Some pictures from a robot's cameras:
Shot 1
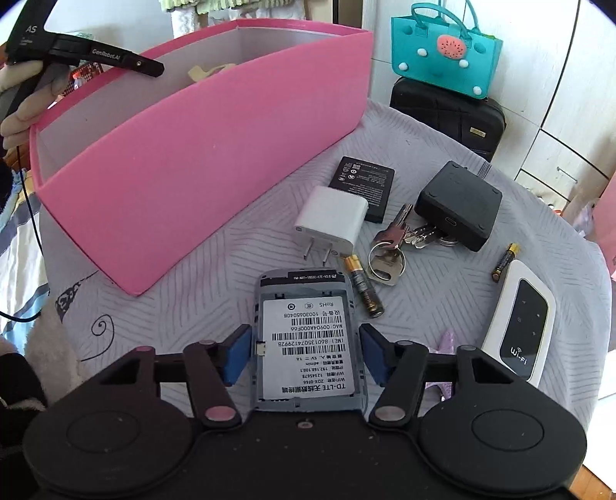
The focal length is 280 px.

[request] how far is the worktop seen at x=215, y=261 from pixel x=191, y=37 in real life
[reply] 0.284 m
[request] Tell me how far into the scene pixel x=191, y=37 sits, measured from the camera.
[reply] 0.239 m
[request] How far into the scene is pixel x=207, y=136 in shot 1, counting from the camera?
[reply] 0.143 m
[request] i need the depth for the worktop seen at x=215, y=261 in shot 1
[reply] 0.188 m
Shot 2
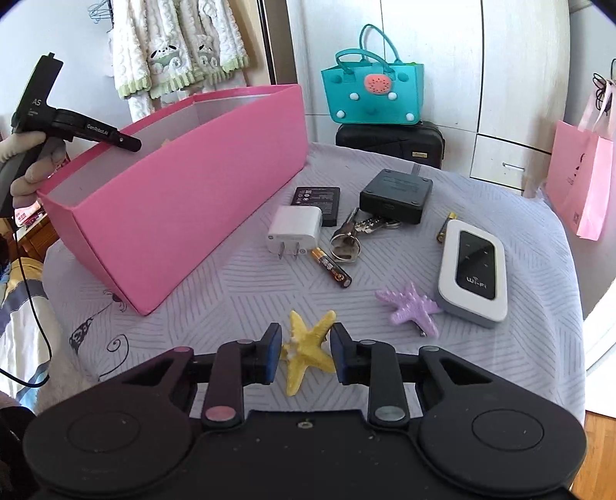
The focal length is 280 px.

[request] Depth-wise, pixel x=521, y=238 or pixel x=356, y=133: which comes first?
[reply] pixel x=521, y=238
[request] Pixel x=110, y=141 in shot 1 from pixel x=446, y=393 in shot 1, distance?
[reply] 0.210 m
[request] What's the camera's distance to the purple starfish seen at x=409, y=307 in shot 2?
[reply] 0.170 m
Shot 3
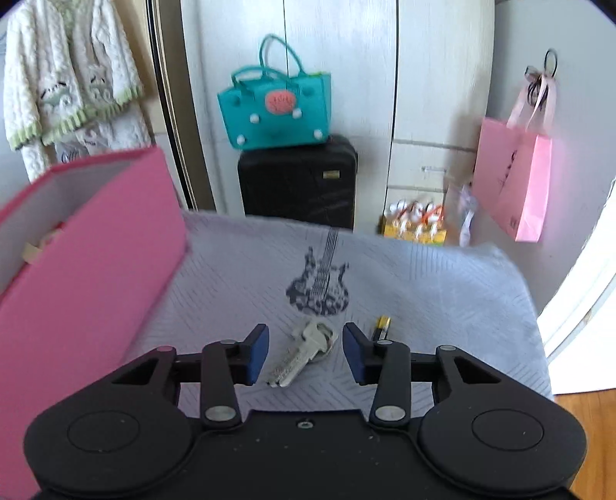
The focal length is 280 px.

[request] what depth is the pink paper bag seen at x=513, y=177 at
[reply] 0.543 m
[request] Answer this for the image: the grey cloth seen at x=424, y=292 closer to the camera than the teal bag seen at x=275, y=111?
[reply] yes
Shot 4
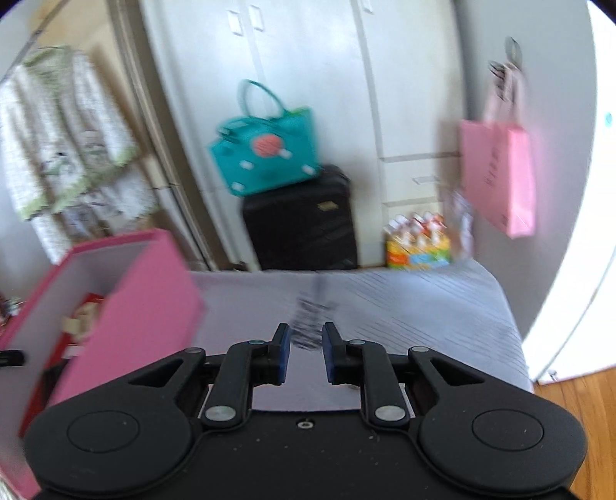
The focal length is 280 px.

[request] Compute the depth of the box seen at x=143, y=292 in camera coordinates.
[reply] 0.225 m
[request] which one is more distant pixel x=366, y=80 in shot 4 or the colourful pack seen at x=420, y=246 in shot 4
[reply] the colourful pack seen at x=420, y=246 in shot 4
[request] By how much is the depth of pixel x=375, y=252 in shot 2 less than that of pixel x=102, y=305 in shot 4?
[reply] 0.073 m
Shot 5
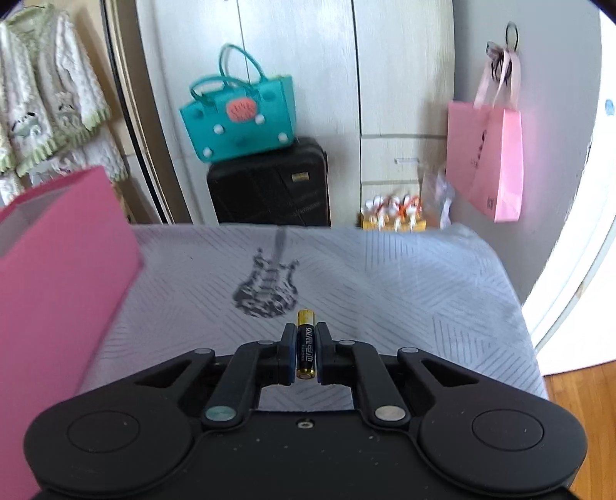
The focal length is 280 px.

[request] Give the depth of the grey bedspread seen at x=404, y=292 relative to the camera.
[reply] 0.205 m
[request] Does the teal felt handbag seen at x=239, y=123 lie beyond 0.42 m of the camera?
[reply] yes
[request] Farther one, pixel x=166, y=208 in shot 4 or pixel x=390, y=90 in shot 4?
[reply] pixel x=166, y=208 in shot 4
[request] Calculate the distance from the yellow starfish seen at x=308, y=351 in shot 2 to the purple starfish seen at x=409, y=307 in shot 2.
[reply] 0.075 m
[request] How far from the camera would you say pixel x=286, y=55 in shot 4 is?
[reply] 0.736 m
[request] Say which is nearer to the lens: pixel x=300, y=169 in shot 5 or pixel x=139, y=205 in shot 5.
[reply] pixel x=300, y=169 in shot 5
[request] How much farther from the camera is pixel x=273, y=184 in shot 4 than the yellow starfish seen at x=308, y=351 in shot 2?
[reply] 0.726 m
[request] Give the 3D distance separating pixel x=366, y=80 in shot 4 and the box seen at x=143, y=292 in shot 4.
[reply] 0.910 m
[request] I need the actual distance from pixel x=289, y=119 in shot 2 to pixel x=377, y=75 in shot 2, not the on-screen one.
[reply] 0.604 m
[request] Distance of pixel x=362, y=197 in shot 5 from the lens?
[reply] 1.077 m
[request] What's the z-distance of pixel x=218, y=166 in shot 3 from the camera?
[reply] 1.030 m
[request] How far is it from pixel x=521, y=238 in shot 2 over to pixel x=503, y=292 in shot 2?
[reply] 0.099 m
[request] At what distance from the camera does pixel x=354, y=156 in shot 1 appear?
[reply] 0.245 m
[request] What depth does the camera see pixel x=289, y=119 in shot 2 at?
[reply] 0.289 m
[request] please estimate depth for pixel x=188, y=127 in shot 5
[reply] 0.694 m
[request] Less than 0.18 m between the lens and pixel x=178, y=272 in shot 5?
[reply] no
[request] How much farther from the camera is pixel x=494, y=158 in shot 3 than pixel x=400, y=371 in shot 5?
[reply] 0.545 m
